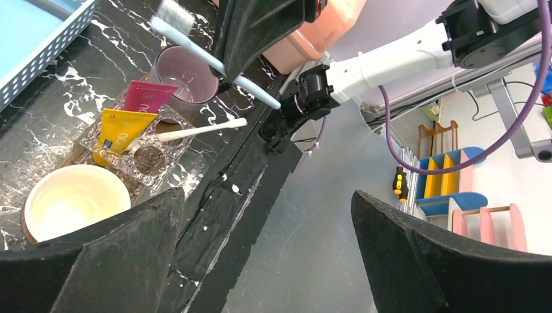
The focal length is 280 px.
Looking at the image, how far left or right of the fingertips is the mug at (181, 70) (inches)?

5.2 inches to the left

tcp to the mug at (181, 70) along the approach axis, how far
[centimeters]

roughly 29.0 centimeters

